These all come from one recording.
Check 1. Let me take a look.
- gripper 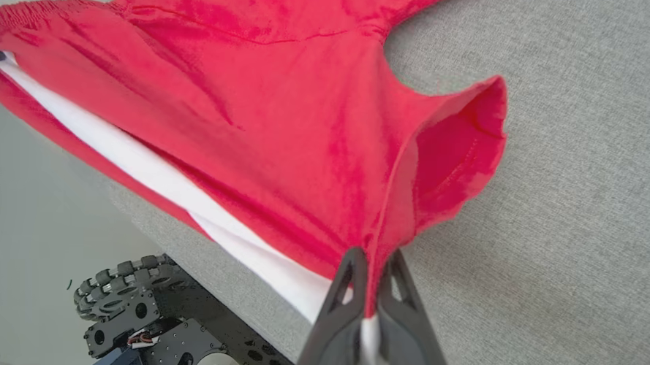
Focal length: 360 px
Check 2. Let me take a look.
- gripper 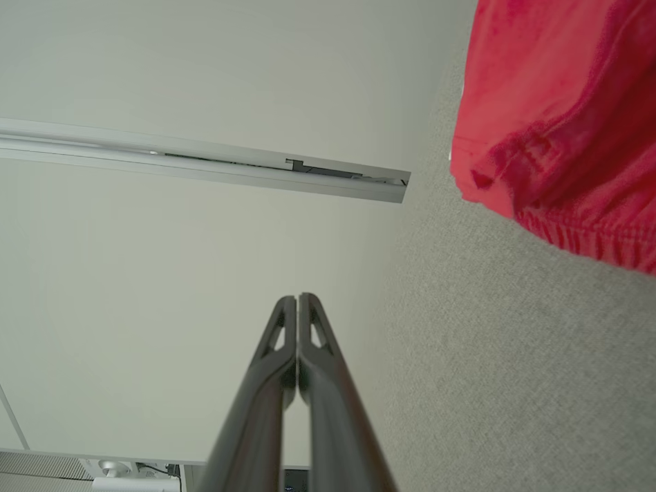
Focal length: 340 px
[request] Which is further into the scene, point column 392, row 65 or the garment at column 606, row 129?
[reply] point column 392, row 65
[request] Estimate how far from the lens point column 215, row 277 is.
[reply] 758 mm
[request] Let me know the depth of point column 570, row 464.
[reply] 156 mm
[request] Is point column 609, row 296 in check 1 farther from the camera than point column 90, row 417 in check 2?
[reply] no
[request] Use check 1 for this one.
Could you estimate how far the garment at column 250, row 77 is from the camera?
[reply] 246 mm
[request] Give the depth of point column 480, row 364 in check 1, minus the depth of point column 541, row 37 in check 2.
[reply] 35 mm
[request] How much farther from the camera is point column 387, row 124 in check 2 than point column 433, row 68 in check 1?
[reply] 453 mm
